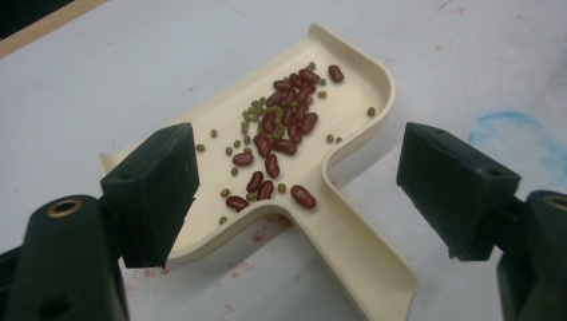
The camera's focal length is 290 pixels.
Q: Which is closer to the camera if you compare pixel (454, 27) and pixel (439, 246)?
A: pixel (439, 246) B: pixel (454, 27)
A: A
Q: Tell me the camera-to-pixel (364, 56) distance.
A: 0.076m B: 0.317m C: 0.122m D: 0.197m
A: D
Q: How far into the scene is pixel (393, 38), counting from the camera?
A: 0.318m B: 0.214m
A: B
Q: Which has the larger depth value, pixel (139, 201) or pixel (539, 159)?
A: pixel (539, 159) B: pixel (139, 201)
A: A
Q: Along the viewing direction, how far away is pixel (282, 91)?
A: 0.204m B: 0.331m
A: A
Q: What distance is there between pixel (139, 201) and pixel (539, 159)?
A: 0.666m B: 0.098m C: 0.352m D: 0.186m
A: D
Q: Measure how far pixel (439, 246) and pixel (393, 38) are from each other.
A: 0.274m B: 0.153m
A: B
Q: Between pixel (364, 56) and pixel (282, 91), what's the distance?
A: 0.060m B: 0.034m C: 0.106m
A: A
